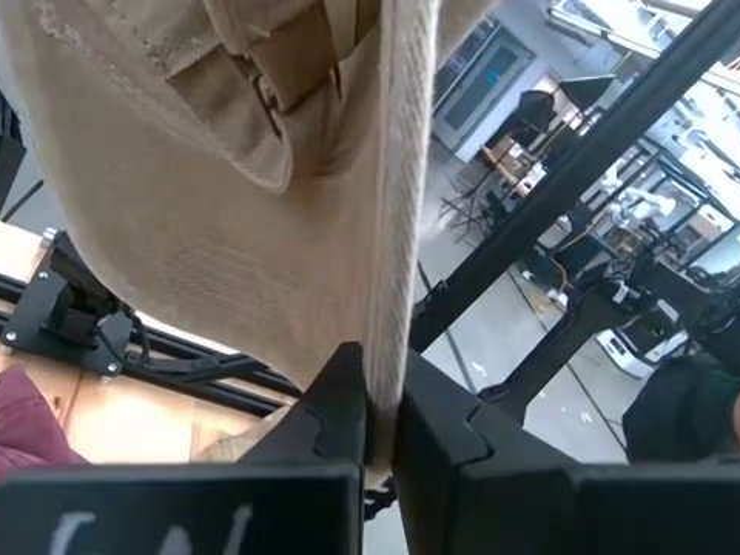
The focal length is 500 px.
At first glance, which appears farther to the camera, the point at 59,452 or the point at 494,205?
the point at 494,205

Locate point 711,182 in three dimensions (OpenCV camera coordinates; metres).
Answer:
(3.000, -0.837, 4.628)

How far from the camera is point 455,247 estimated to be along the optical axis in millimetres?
4813

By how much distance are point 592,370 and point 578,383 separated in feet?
1.927

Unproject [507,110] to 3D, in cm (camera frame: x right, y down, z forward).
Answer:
(139.6, -171.1, 523.2)

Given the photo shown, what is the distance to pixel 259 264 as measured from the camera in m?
0.151

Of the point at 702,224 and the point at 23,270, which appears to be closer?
the point at 23,270

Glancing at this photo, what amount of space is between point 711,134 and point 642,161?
22.53 inches

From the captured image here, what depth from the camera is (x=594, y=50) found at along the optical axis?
4955 mm

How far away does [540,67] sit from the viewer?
517.6cm

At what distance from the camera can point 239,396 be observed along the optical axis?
0.656 m

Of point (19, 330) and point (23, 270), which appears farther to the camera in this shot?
point (23, 270)

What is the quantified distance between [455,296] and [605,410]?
4464mm

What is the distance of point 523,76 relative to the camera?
5.201 metres

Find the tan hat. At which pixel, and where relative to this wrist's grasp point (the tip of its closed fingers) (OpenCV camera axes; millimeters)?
(384,363), offset (1, -6, -26)

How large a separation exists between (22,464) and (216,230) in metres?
0.371

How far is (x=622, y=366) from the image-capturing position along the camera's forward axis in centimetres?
555.3

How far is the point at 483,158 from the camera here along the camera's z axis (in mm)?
5288
